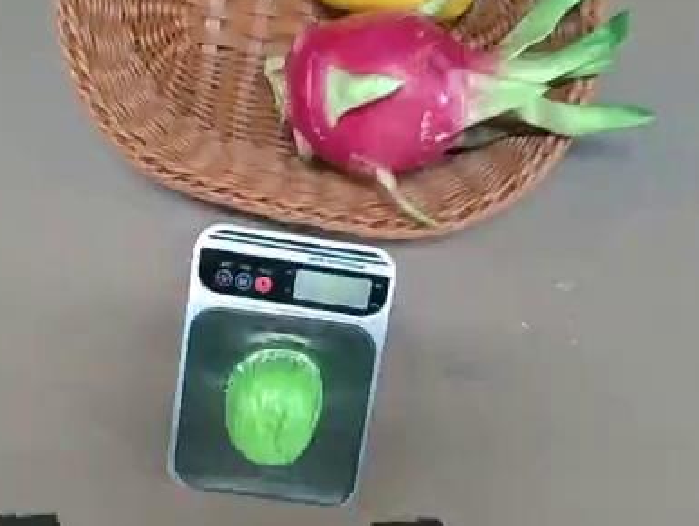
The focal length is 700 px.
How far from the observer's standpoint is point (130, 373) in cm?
52.4

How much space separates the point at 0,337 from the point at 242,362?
0.20m

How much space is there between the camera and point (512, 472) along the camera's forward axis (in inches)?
22.12

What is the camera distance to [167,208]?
0.51 m

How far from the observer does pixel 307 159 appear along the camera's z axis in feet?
1.65

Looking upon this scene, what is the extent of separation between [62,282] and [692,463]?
1.686ft

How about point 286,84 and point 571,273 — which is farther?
point 571,273

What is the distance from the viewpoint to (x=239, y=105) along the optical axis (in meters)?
0.50

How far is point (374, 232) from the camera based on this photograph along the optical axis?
46.8cm

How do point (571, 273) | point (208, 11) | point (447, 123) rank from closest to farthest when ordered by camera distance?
point (447, 123) < point (208, 11) < point (571, 273)

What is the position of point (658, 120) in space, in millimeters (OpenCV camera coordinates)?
(221, -102, 540)

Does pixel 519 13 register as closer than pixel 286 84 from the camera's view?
No

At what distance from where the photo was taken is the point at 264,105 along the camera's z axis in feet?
1.65

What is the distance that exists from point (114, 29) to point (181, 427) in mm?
287

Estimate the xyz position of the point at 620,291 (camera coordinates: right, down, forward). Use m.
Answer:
(0.202, 0.023, 0.553)

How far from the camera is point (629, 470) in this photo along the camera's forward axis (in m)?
0.57

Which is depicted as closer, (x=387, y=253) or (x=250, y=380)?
(x=250, y=380)

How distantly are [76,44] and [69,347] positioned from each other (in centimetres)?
22.4

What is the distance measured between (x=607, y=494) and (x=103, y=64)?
19.72 inches

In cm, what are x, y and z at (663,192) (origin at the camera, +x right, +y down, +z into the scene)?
(22.9, -5.1, 54.7)

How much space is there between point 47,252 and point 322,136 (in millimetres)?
237

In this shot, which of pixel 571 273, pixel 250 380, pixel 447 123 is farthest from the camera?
pixel 571 273

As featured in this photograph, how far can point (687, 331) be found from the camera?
0.56 m
